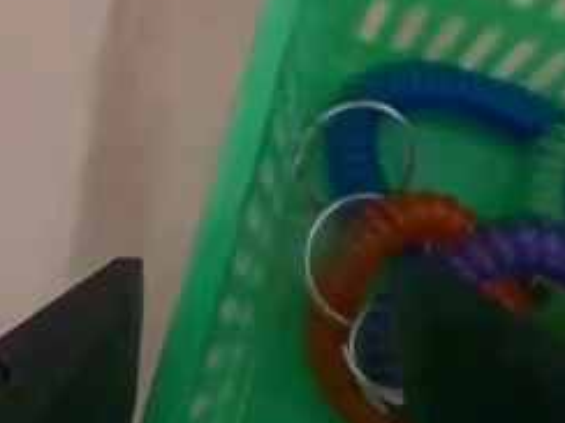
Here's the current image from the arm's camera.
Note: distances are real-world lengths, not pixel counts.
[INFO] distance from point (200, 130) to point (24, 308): 0.051 meters
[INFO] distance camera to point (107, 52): 0.155 meters
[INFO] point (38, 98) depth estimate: 0.152 meters
